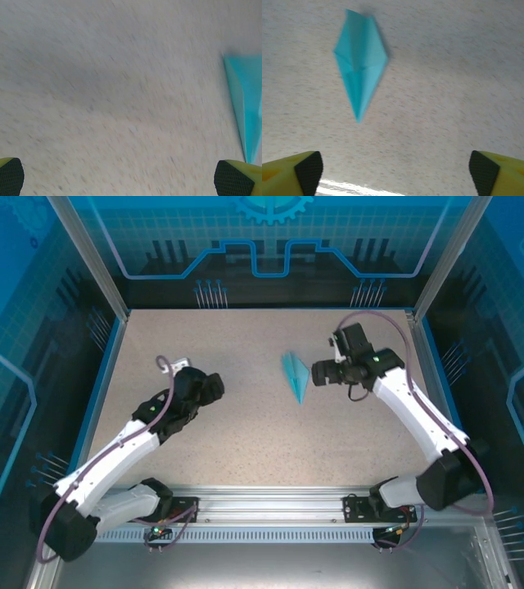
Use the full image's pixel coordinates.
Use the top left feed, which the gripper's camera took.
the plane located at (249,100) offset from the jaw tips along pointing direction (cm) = 22.3
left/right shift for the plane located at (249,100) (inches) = 8.4 right
